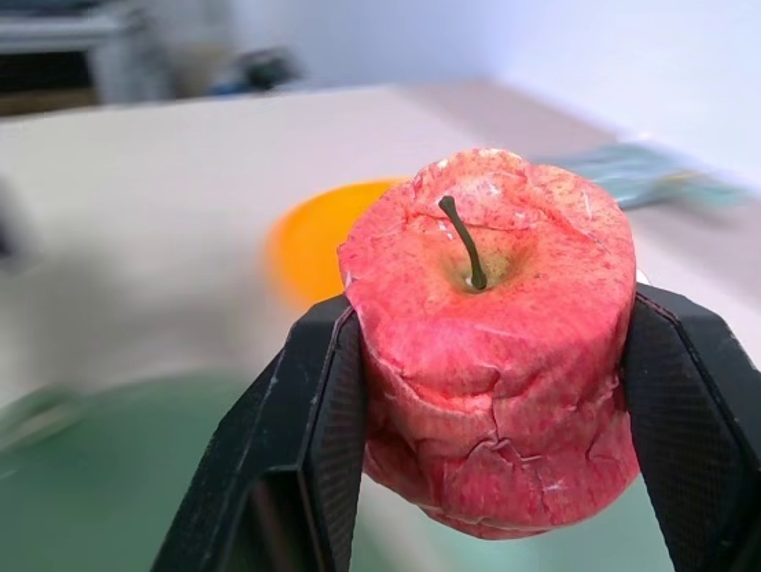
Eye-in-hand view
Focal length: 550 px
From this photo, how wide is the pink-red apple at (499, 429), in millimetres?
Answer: 41
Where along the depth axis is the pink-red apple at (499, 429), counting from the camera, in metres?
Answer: 0.080
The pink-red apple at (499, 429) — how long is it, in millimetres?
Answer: 70
